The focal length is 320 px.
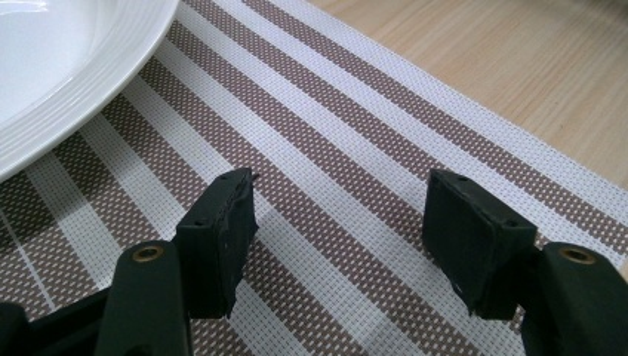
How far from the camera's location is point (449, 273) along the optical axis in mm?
80

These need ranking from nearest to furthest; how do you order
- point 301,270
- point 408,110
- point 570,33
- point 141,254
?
point 141,254, point 301,270, point 408,110, point 570,33

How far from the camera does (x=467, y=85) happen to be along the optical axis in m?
0.142

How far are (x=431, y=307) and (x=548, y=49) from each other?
141mm

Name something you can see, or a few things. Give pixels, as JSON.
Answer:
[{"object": "white plate", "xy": [67, 82]}]

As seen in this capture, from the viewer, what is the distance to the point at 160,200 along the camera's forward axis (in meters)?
0.112

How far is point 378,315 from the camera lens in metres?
0.094

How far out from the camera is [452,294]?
97 mm

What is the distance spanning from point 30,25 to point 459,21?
21.2 cm

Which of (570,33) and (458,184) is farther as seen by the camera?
(570,33)

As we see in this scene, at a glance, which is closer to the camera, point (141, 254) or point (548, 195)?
point (141, 254)

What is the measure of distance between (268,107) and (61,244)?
0.087 meters

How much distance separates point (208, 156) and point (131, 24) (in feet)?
0.179

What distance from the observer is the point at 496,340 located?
0.297 ft

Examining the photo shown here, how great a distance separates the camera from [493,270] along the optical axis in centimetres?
6.6

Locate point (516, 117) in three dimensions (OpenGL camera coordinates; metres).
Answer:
(0.084, 0.025, -0.132)

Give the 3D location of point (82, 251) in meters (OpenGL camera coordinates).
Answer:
(-0.075, -0.024, -0.103)

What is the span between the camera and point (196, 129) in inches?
5.06
